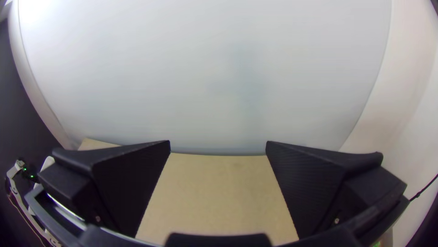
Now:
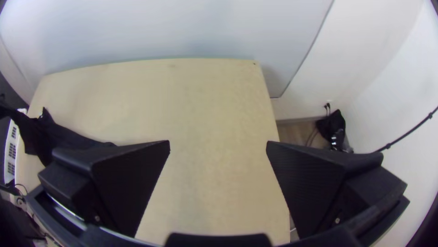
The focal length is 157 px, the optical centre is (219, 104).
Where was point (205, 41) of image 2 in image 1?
[265, 137]
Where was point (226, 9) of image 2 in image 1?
[287, 110]
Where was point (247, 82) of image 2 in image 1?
hidden
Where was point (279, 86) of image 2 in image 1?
hidden
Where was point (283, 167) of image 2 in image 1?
on the gripper
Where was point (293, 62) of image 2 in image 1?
[339, 140]
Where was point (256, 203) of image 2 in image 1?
out of view
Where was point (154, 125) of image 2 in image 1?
[224, 223]
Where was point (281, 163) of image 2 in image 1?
on the gripper
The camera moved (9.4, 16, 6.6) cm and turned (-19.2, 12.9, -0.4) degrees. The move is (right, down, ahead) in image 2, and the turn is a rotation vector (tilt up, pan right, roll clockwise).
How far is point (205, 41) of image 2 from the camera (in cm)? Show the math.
Match in image 1: (265, 137)
Lens distortion: too large to triangulate
Estimated depth: about 55.3 cm
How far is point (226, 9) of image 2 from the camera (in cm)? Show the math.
Match in image 1: (287, 110)
Lens distortion: too large to triangulate
Estimated depth: about 44.8 cm
